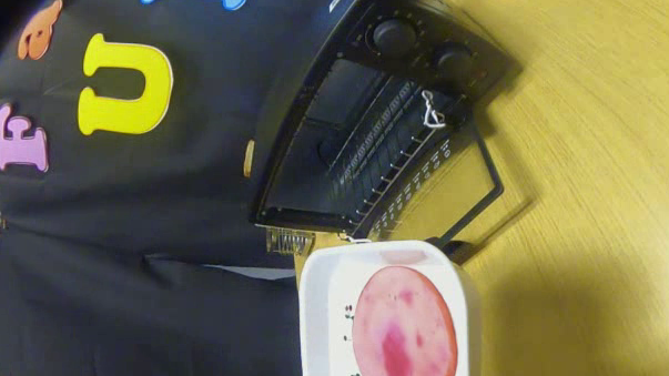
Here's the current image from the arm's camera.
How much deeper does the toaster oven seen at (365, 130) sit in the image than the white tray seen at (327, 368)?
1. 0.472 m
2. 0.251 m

2

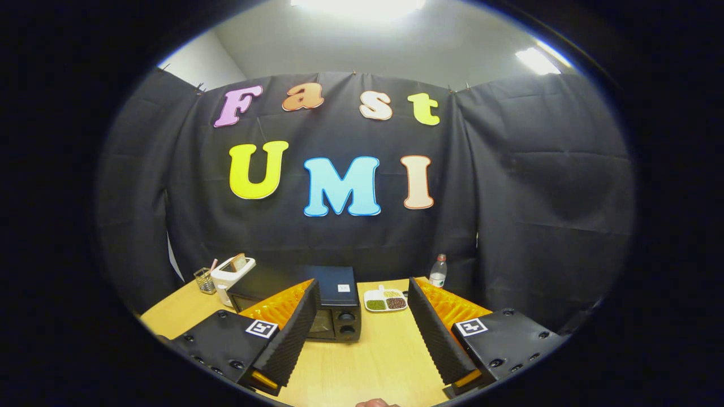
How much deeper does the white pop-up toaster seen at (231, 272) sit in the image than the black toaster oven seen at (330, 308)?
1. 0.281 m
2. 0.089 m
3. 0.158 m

2

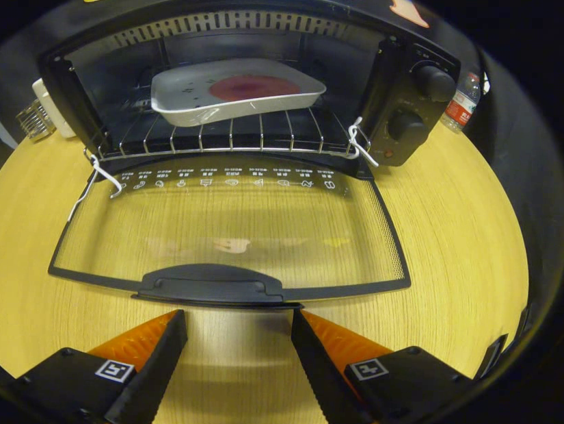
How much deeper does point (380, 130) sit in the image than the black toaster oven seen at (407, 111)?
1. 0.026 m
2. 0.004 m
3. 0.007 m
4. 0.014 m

1

